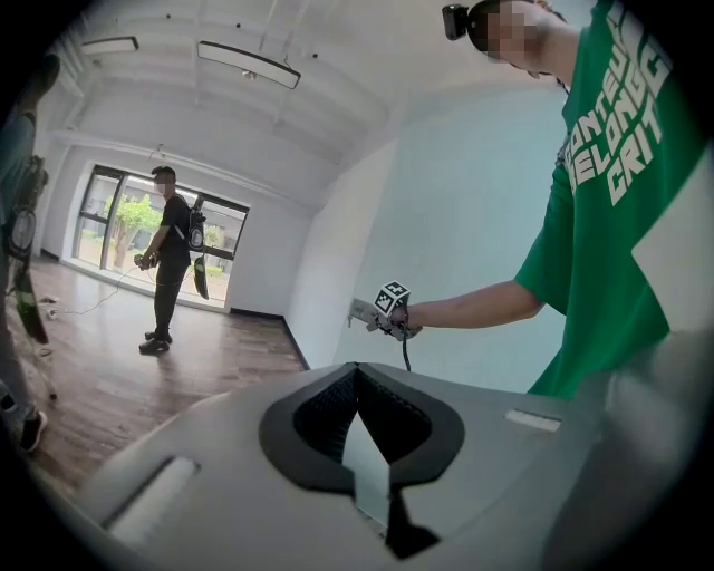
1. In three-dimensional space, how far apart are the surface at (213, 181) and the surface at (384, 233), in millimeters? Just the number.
2819
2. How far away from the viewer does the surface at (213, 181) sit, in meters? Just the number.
1.913
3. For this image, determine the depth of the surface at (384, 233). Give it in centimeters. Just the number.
118.1
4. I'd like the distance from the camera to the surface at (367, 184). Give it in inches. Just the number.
62.1
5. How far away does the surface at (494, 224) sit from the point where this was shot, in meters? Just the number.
0.599
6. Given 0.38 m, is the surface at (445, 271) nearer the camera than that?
nope
